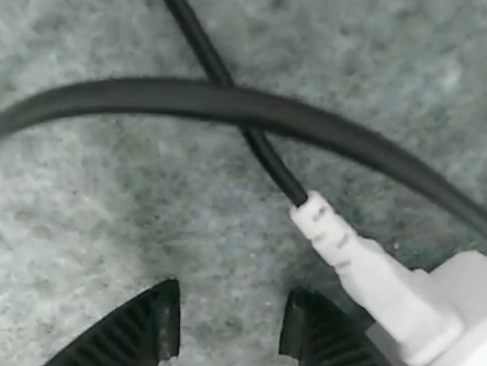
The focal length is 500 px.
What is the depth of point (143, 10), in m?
0.09
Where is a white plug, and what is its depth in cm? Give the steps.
Pixel: (411, 309)
Opposite edges: (314, 192), (442, 351)
Size in the image = √((442 − 314)² + (351 − 192)²) = 204 px
Real size ≈ 4.0 cm
Distance = focal length × real size ÷ size in the image = 500 × 4.0 ÷ 204 = 9.8 cm
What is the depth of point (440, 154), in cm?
10.6
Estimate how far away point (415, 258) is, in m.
0.12
